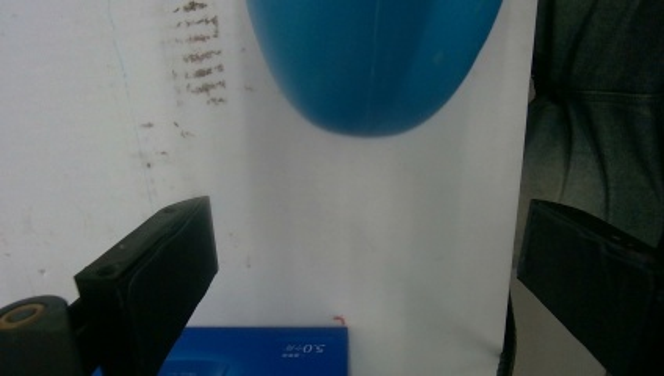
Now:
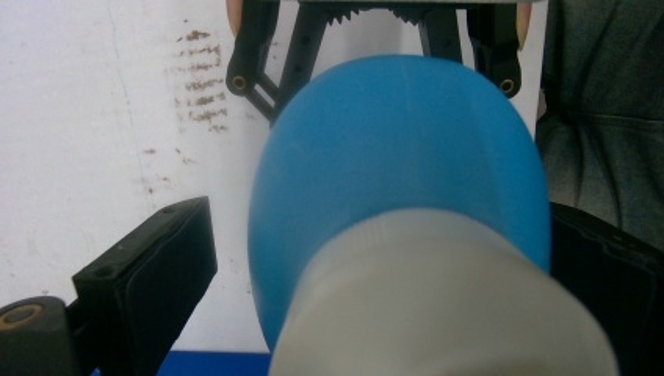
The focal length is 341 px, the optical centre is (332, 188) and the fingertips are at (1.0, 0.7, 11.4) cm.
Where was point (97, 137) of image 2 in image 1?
[94, 111]
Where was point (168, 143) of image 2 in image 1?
[166, 116]
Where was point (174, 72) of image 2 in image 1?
[171, 44]
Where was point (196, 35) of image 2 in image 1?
[193, 5]
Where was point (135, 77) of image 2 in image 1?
[131, 49]
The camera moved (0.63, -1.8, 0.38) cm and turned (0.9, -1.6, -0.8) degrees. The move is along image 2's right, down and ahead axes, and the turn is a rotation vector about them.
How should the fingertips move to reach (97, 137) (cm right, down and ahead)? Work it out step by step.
Same point in image 1: (94, 111)
Lens distortion: small
Without the rotation = (94, 111) rotated by (-0.9, 1.6, 0.8) degrees = (110, 115)
Disparity in y = 115 - 137 = -22 px
Pixels from centre = 115 - 188 = -73 px
Depth = (focal length * move down - pixels from centre * move ahead) / disparity = (341 * (-1.8) - (-73) * 0.38) / (-22) = (-613.8 - (-27.74)) / (-22) = -586.06 / (-22) = 26.6 cm
Right of the camera ≈ -18.5 cm
Down from the camera ≈ -4.0 cm
Offset = (right, down, depth) - fingertips = (-18.5, -4.0, 26.6) - (1.0, 0.7, 11.4) = (-19.5, -4.7, 15.2) cm
Is that point where the fingertips would close? no
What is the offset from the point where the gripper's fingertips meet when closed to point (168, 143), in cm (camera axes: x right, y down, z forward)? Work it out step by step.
Same point in image 1: (166, 116)
Lens distortion: small
Without the rotation = (166, 116) rotated by (-0.9, 1.6, 0.8) degrees = (179, 120)
Disparity in y = 120 - 143 = -23 px
Pixels from centre = 120 - 188 = -68 px
Depth = (focal length * move down - pixels from centre * move ahead) / disparity = (341 * (-1.8) - (-68) * 0.38) / (-23) = (-613.8 - (-25.84)) / (-23) = -587.96 / (-23) = 25.6 cm
Right of the camera = (x - centre x) * depth / focal length = (168 - 332) * 25.6 / 341 = -12.3 cm
Down from the camera = (y - centre y) * depth / focal length = (143 - 188) * 25.6 / 341 = -3.4 cm
Offset = (right, down, depth) - fingertips = (-12.3, -3.4, 25.6) - (1.0, 0.7, 11.4) = (-13.3, -4.1, 14.2) cm
Is that point where the fingertips would close? no
